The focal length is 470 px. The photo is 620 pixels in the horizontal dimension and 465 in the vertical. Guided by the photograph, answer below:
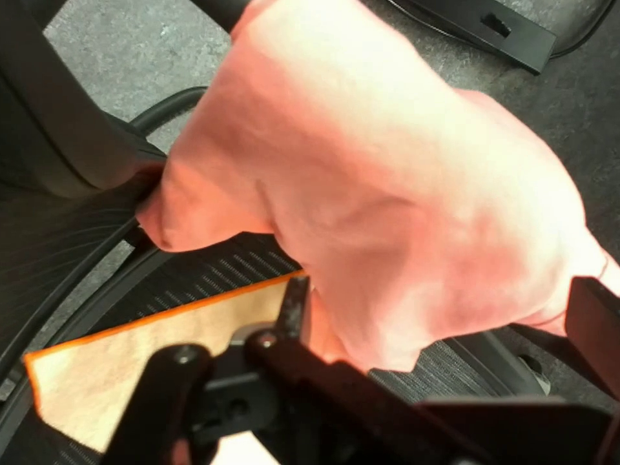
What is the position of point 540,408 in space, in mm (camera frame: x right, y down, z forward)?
(46, 35, 91)

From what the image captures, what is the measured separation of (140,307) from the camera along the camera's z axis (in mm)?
435

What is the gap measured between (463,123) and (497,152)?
0.055 ft

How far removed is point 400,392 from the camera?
1.390 ft

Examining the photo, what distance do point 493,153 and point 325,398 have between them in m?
0.118

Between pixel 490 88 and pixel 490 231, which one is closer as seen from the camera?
pixel 490 231

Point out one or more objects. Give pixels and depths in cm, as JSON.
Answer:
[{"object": "cloth", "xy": [380, 187], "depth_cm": 17.7}]

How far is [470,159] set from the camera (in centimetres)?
16.5

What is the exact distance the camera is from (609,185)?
2.871ft

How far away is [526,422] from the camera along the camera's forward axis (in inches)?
3.44

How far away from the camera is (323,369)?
96 mm

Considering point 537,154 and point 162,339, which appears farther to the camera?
point 162,339

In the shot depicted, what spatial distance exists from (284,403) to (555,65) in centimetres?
94.6

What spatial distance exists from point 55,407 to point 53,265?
0.130 m

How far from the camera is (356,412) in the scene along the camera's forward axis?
8.4 cm

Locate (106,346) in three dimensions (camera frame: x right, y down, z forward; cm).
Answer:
(-17.5, 9.9, 42.3)

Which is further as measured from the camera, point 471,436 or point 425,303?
point 425,303

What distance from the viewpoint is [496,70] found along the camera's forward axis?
846 millimetres
